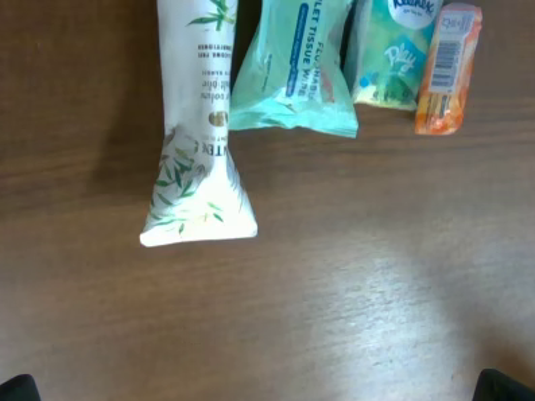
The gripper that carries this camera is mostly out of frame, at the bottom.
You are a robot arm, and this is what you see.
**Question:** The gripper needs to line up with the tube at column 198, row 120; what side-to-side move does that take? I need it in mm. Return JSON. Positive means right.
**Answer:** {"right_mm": -32}

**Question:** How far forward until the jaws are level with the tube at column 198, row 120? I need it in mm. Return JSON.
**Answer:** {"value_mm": 168}

